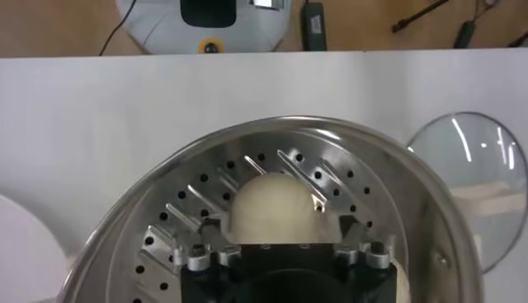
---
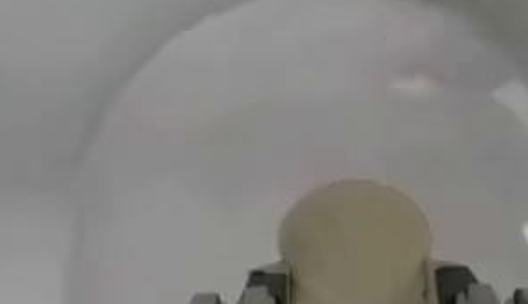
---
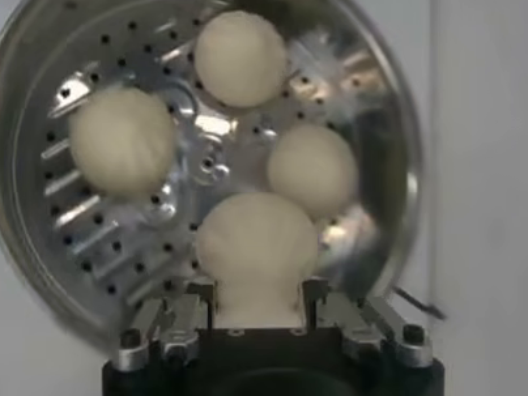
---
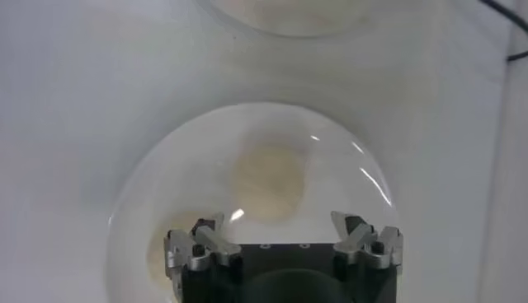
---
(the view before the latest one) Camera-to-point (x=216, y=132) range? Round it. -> about 35 cm
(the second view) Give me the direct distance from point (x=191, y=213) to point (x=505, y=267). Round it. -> about 20 cm
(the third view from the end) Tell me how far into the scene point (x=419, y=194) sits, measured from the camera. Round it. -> about 36 cm
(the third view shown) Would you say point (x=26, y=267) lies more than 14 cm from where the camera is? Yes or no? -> yes
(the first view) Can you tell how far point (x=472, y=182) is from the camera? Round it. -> about 48 cm
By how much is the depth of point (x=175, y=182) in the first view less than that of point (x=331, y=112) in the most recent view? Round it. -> 10 cm
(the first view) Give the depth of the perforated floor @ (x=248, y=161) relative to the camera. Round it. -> about 24 cm
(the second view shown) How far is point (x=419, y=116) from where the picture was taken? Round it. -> about 35 cm
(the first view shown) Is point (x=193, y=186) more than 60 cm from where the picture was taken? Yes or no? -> no
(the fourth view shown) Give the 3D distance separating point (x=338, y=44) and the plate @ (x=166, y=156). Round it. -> about 23 cm
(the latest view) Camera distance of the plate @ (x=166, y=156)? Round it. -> about 28 cm
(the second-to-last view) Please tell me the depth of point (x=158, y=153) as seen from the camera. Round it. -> about 29 cm
